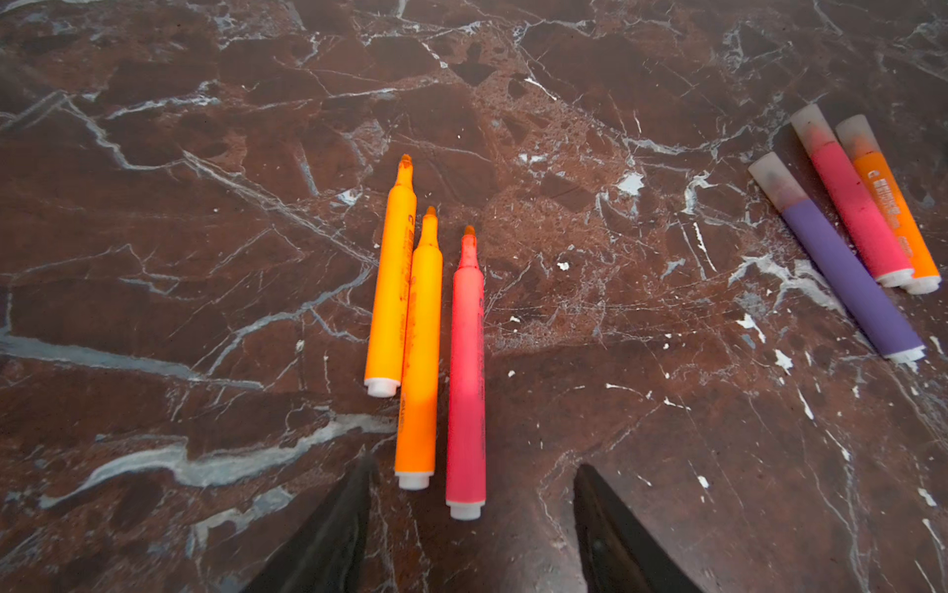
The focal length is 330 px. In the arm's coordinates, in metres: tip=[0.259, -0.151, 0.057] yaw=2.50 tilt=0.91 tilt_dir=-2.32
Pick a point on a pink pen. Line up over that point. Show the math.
Pink pen: pixel (465, 499)
Where the gripper would land: (457, 480)
Gap right in the picture ≈ 0.003 m
Gap up in the picture ≈ -0.005 m
Picture right, in the arm's axes = (cos(yaw), sin(yaw)) = (cos(2.50), sin(2.50)) = (-0.801, 0.598)
Picture up, in the arm's axes = (-sin(yaw), cos(yaw)) = (-0.598, -0.801)
Move = gap right · picture right + gap up · picture up = 0.003 · (-0.801, 0.598) + (-0.005) · (-0.598, -0.801) = (0.001, 0.006) m
Goal = tip + move = (0.259, -0.151) + (0.001, 0.006) = (0.260, -0.145) m
Length of the move = √(0.001² + 0.006²) = 0.006 m
Lined up before moving (within 0.02 m)? 0.006 < 0.02, so yes
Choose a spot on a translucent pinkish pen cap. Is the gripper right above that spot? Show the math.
Translucent pinkish pen cap: pixel (814, 132)
Where the gripper would land: (457, 480)
Gap right in the picture ≈ 0.255 m
Gap up in the picture ≈ 0.204 m
Picture right, in the arm's axes = (cos(yaw), sin(yaw)) = (cos(2.50), sin(2.50)) = (-0.801, 0.598)
Picture up, in the arm's axes = (-sin(yaw), cos(yaw)) = (-0.598, -0.801)
Move = gap right · picture right + gap up · picture up = 0.255 · (-0.801, 0.598) + 0.204 · (-0.598, -0.801) = (-0.326, -0.011) m
Goal = tip + move = (0.259, -0.151) + (-0.326, -0.011) = (-0.067, -0.162) m
Length of the move = √((-0.326)² + (-0.011)²) = 0.326 m
Lined up (within 0.02 m)? 0.326 ≥ 0.02, so no
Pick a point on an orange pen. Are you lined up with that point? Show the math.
Orange pen: pixel (422, 338)
Where the gripper would land: (457, 480)
Gap right in the picture ≈ -0.017 m
Gap up in the picture ≈ 0.052 m
Picture right, in the arm's axes = (cos(yaw), sin(yaw)) = (cos(2.50), sin(2.50)) = (-0.801, 0.598)
Picture up, in the arm's axes = (-sin(yaw), cos(yaw)) = (-0.598, -0.801)
Move = gap right · picture right + gap up · picture up = -0.017 · (-0.801, 0.598) + 0.052 · (-0.598, -0.801) = (-0.017, -0.052) m
Goal = tip + move = (0.259, -0.151) + (-0.017, -0.052) = (0.242, -0.203) m
Length of the move = √((-0.017)² + (-0.052)²) = 0.055 m
Lined up (within 0.02 m)? 0.055 ≥ 0.02, so no
